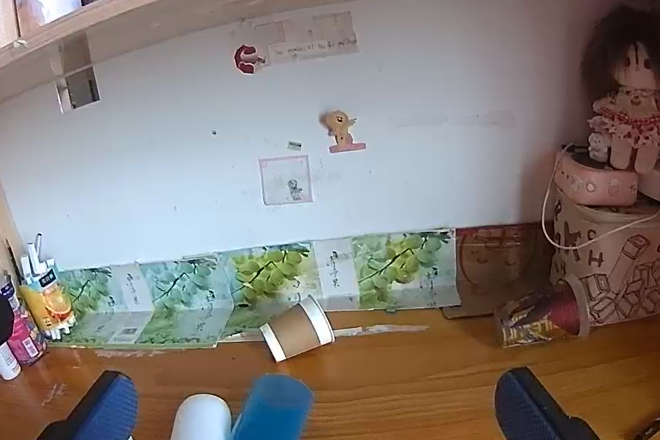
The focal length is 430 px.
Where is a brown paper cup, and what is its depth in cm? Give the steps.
Pixel: (296, 329)
Edge pixels: (267, 345), (327, 316)
Apparent size = sqrt((327 - 267)^2 + (345 - 316)^2) = 67 px
Physical size ≈ 8.5 cm
Depth = focal length * physical size / apparent size = 430 * 8.5 / 67 = 54.6 cm
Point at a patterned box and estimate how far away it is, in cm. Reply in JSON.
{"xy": [623, 268], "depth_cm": 46.0}
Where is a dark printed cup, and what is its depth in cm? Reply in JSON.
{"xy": [543, 314], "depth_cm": 47.7}
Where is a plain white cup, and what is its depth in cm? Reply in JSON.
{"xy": [200, 436], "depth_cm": 39.2}
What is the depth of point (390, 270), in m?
0.655
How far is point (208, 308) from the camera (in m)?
0.715
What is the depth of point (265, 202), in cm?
62.6
